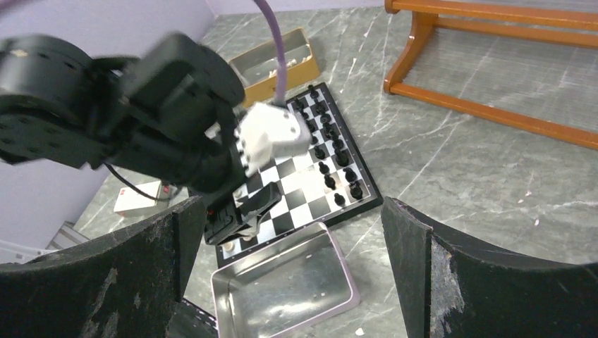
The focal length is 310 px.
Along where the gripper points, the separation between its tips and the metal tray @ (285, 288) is 72mm.
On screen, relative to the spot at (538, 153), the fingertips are lower.
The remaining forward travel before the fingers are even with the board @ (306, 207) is 184mm.
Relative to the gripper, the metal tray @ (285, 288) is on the left.
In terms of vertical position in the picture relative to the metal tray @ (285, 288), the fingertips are further up.
